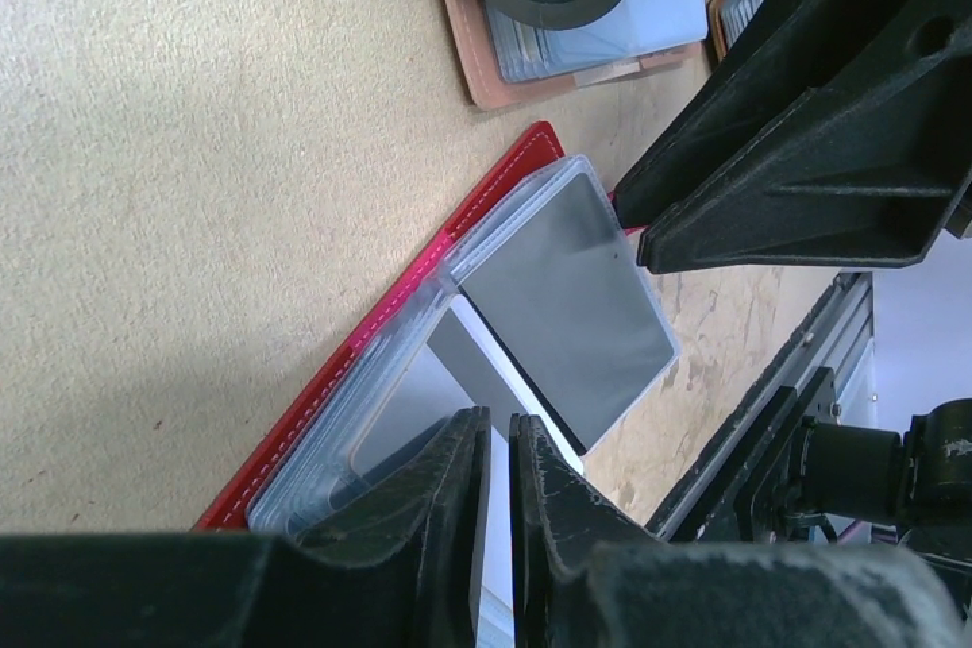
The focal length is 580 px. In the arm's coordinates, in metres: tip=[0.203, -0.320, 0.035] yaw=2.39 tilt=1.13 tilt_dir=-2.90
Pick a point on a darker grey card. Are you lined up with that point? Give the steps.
Darker grey card: at (570, 304)
Going straight down, the gripper lands at: (428, 413)
Gap right in the image: about 0.048 m
Gap up in the image: about 0.034 m
Image right, in the arm's axes = (cos(yaw), sin(yaw)) = (cos(2.39), sin(2.39)) = (-0.731, 0.683)
Image up, in the arm's axes = (-sin(yaw), cos(yaw)) = (-0.683, -0.731)
Move = gap right * image right + gap up * image up = 0.048 * (-0.731, 0.683) + 0.034 * (-0.683, -0.731) = (-0.058, 0.008) m
Goal = tip + move = (0.203, -0.320) + (-0.058, 0.008) = (0.145, -0.312) m
Distance to move = sqrt((-0.058)^2 + 0.008^2) = 0.059 m
Lined up (within 0.02 m)? 0.059 >= 0.02, so no
